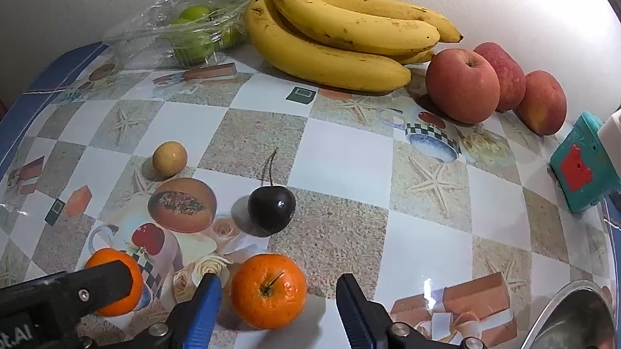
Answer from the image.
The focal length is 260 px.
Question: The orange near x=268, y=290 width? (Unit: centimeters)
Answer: 3.5 cm

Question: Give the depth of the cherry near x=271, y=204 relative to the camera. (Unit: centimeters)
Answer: 14.3 cm

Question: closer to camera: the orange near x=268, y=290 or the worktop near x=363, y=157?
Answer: The orange

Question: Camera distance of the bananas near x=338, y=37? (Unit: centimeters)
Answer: 17.8 cm

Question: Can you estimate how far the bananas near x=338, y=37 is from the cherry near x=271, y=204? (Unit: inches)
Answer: 6.0 in

